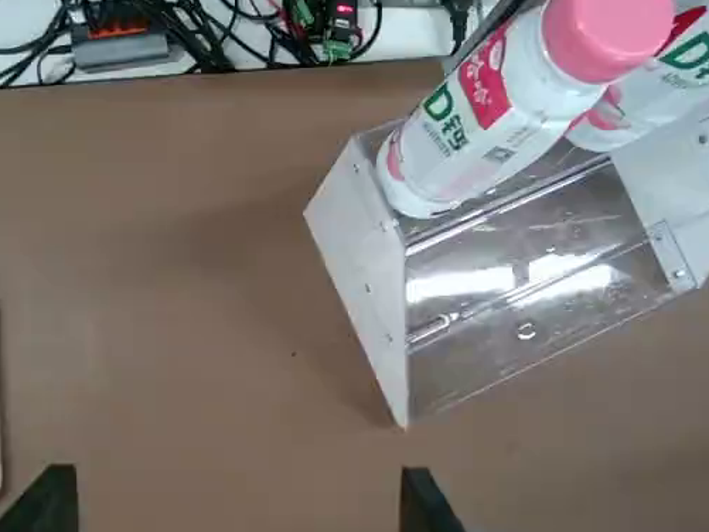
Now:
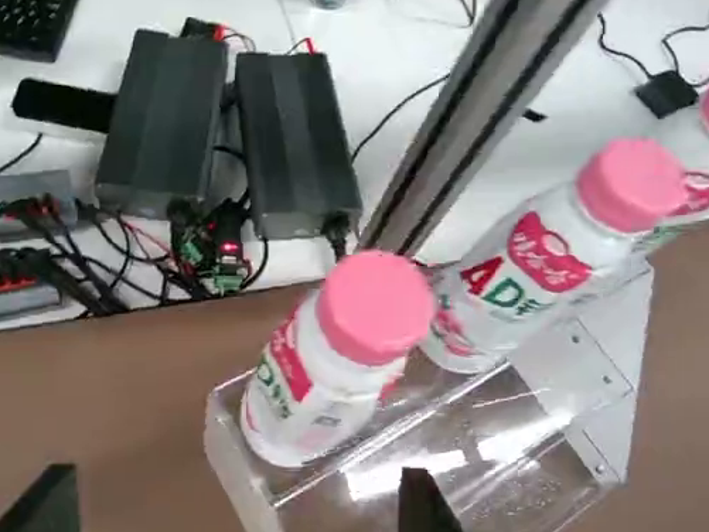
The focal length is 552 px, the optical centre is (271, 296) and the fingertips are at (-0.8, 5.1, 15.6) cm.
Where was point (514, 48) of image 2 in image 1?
out of view
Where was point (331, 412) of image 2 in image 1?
[512, 142]
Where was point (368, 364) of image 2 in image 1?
[586, 81]
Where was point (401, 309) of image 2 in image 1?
[644, 18]
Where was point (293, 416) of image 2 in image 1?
[468, 146]
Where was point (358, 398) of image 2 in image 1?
[552, 124]
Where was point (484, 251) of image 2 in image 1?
out of view
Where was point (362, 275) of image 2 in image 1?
out of view
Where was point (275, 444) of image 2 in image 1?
[417, 189]
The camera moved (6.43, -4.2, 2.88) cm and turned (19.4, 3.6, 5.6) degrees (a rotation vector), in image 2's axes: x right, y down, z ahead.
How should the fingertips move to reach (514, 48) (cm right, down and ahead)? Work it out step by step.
In image 1: out of view, so can't triangulate
Depth ≈ 29.2 cm
Right of the camera ≈ 13.0 cm
Down from the camera ≈ -13.3 cm
From the fingertips = (right, down, depth) - fingertips = (13.0, -13.3, 29.2) - (-0.8, 5.1, 15.6) = (13.8, -18.4, 13.6) cm
If I closed now, would that point be between the fingertips? no
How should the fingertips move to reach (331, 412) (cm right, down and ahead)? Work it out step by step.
In image 1: (512, 142)
Lens distortion: small
Corrected for the turn = (512, 142) rotated by (-19.4, -3.6, -5.6) degrees = (457, 314)
Disparity in x = 457 - 331 = 126 px
Pixels from centre = 457 - 271 = 186 px
Depth = (focal length · move right - pixels from centre · move ahead) / disparity = (552 · 6.43 - 186 · 2.88) / 126 = (3549.36 - 535.68) / 126 = 3013.68 / 126 = 23.9 cm
Right of the camera = (x - centre x) · depth / focal length = (331 - 271) · 23.9 / 552 = 2.6 cm
Down from the camera = (y - centre y) · depth / focal length = (412 - 296) · 23.9 / 552 = 5.0 cm
From the fingertips = (right, down, depth) - fingertips = (2.6, 5.0, 23.9) - (-0.8, 5.1, 15.6) = (3.4, -0.1, 8.3) cm
If I closed now, would that point be between the fingertips? no
